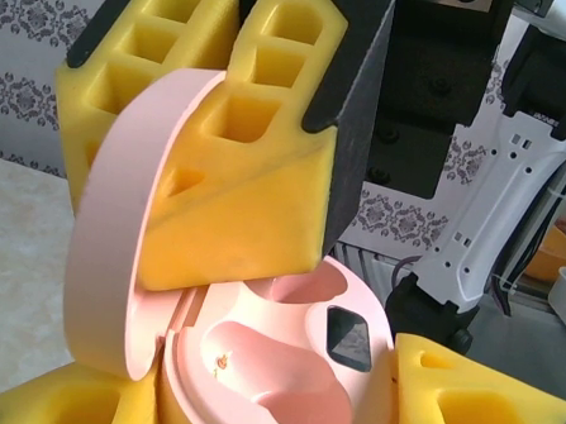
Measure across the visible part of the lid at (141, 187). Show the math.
Physical size ≈ 4.5 cm
Edges: (106, 371), (163, 78)
Apparent size = √((163 - 106)² + (371 - 78)²) = 298 px
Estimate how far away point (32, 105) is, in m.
0.79
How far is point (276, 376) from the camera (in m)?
0.08
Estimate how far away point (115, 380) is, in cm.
7.3
